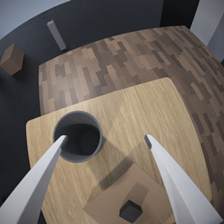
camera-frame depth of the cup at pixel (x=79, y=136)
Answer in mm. 258 mm
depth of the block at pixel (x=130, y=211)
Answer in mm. 155 mm
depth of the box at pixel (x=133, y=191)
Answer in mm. 192 mm
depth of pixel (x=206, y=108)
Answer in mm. 265 mm
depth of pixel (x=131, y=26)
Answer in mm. 1667 mm
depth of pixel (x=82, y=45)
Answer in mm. 1588 mm
